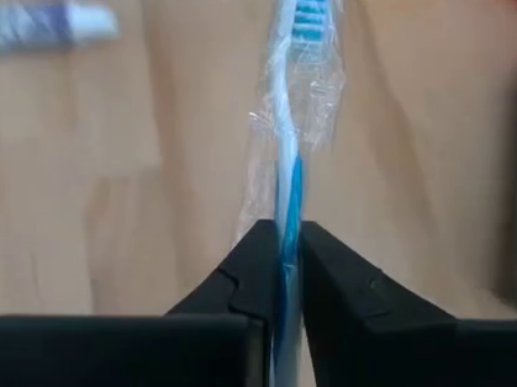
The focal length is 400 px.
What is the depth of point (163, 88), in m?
0.237
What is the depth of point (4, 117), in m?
0.234
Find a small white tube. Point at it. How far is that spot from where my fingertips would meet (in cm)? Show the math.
Where the fingertips would meet: pixel (294, 235), depth ~ 10.9 cm
Small white tube: pixel (1, 27), depth ~ 23.2 cm
Ahead = object depth - fingertip depth = 23.2 - 10.9 = 12.3 cm
Right of the fingertips ~ -15.9 cm
Down from the fingertips ~ -10.0 cm
Straight-line distance = sqrt(ahead**2 + right**2 + down**2) = sqrt(12.3**2 + (-15.9)**2 + (-10.0)**2) = 22.5 cm
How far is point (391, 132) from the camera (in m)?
0.228
